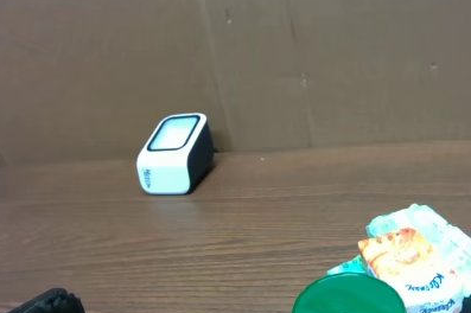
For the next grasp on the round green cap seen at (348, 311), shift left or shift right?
Right.
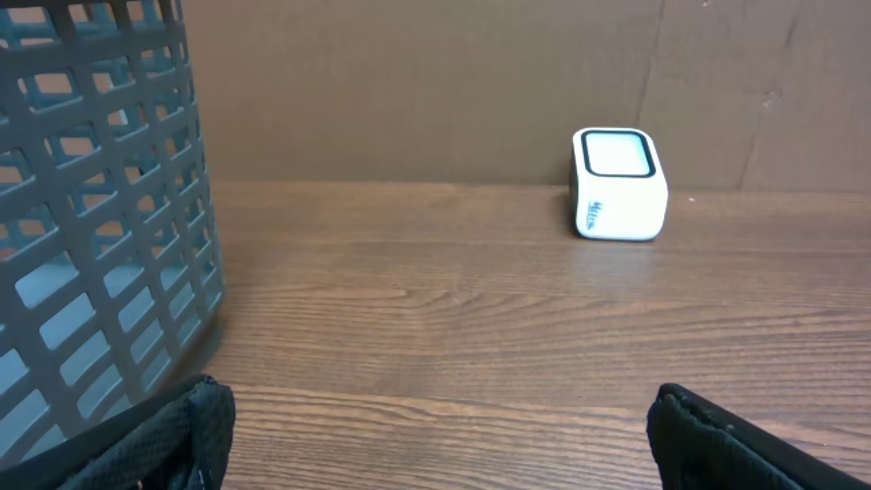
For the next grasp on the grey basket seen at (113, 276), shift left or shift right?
Left.
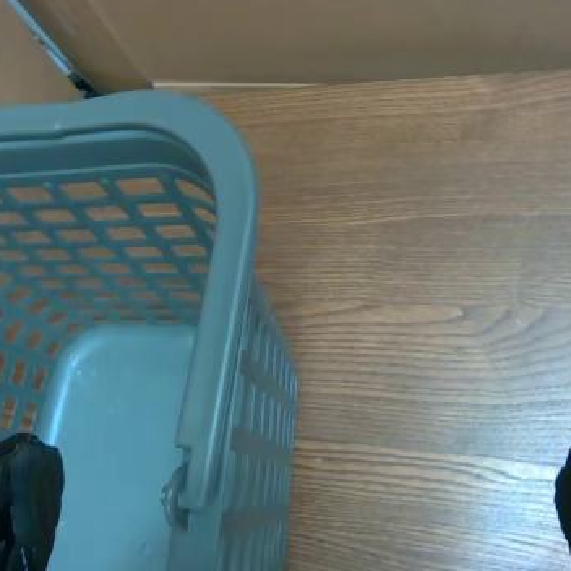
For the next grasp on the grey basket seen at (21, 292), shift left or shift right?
Left.
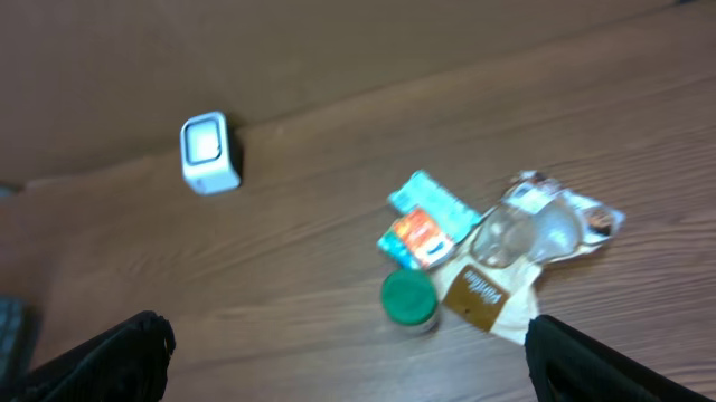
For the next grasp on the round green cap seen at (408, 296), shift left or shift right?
Right.
